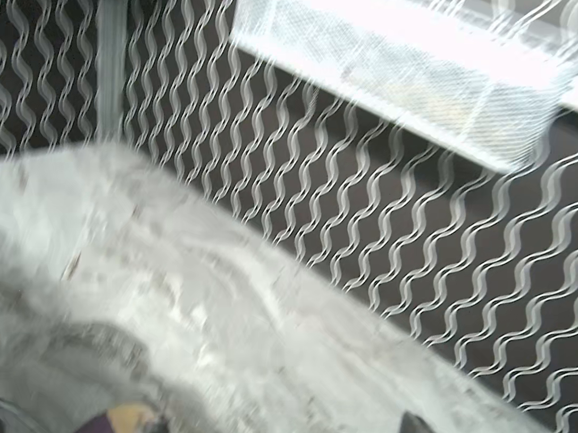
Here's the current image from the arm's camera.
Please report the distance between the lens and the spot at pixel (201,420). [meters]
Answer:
~0.374 m
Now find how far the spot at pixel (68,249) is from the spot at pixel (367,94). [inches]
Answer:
~17.9 in
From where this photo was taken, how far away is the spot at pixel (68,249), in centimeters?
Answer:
~51.0 cm
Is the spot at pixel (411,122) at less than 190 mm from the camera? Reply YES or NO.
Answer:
NO
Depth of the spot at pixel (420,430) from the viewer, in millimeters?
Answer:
~84 mm
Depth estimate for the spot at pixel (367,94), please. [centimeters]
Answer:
~43.0 cm
